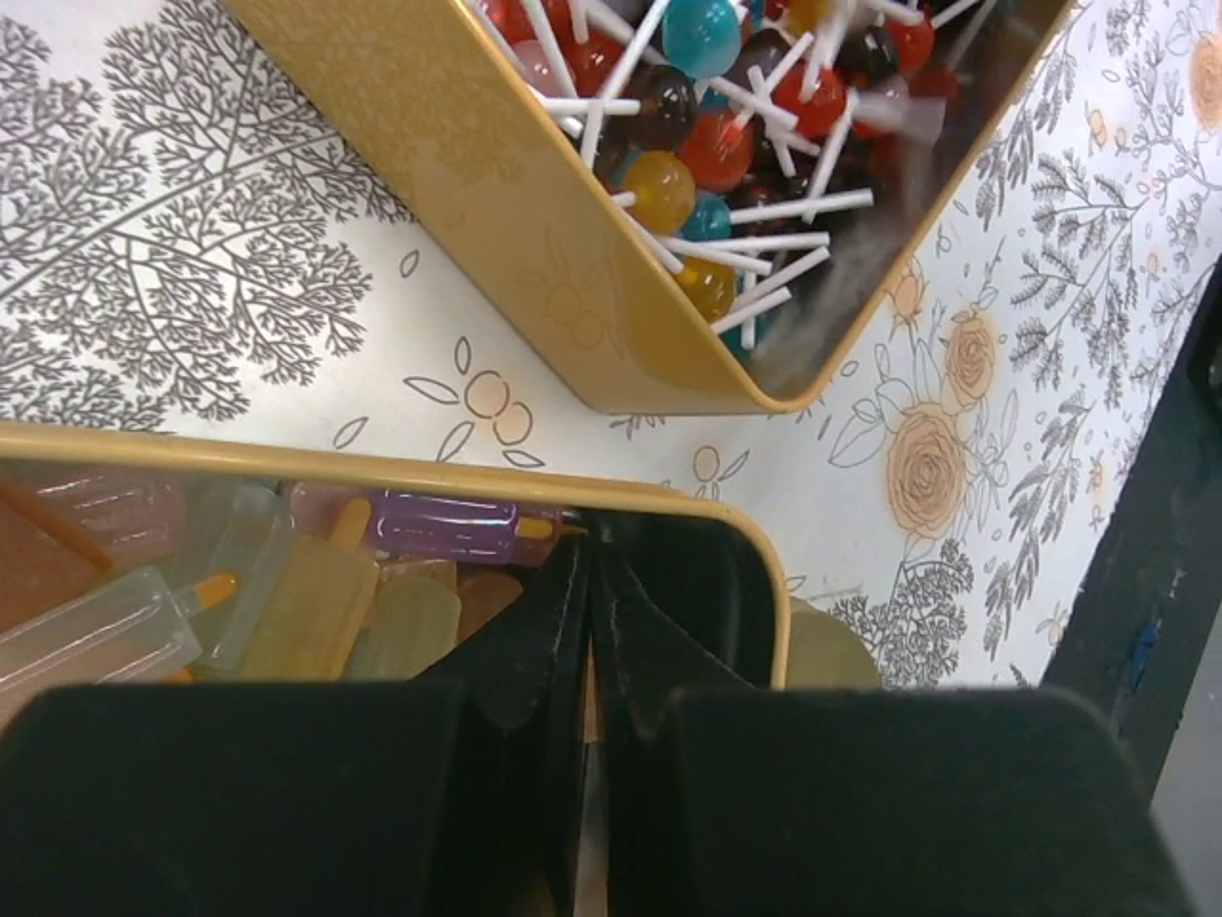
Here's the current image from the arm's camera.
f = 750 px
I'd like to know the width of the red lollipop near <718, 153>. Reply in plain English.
Around 1.3 centimetres across.
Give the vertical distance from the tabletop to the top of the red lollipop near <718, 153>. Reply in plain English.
Its top is 2.6 centimetres up.
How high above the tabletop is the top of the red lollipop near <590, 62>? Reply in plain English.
Its top is 1.8 centimetres up.
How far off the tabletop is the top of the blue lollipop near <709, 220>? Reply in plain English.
Its top is 2.2 centimetres up.
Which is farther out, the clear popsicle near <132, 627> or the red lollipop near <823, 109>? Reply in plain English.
It would be the red lollipop.
